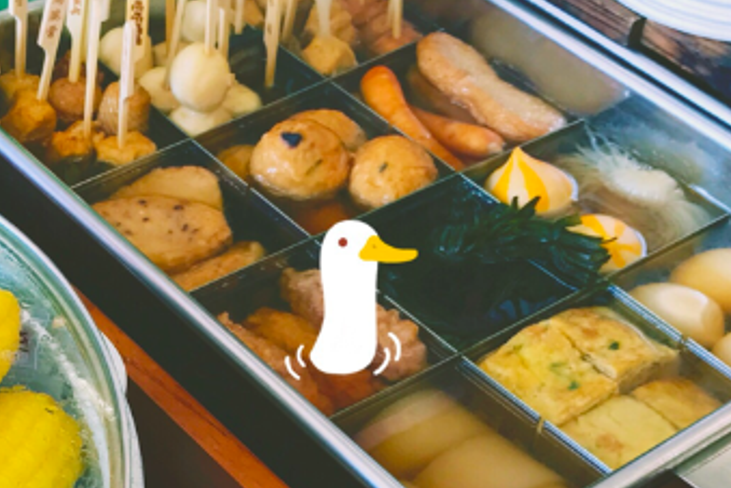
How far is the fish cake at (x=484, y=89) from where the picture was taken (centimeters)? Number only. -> 103
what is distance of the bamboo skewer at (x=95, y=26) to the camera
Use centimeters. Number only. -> 94
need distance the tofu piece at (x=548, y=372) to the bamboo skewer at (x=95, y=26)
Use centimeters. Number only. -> 27
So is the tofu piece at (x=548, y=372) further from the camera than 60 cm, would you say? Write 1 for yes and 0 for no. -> 1
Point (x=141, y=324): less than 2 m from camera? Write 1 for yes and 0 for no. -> 1
